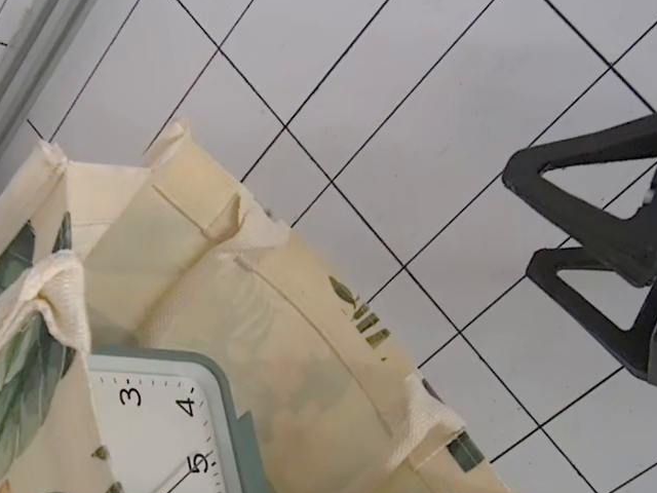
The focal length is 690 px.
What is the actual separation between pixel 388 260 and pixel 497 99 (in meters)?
0.120

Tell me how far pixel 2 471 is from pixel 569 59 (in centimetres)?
42.4

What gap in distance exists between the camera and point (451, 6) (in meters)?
0.522

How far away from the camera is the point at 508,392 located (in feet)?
1.696

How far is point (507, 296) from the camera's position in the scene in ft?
1.691

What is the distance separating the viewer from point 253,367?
0.410 meters

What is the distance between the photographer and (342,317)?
396mm

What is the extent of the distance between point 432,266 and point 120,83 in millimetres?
296

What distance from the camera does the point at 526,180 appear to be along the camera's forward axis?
0.325 m

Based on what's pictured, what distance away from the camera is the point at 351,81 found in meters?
0.543

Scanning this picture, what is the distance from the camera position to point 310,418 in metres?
0.400

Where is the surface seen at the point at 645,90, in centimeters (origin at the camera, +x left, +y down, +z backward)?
(-18.4, -8.1, -49.1)

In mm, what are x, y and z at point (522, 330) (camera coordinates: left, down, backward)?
(-129, 59, -513)

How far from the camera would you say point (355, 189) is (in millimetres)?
545

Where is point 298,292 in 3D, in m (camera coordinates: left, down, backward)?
(0.019, 0.026, -0.397)
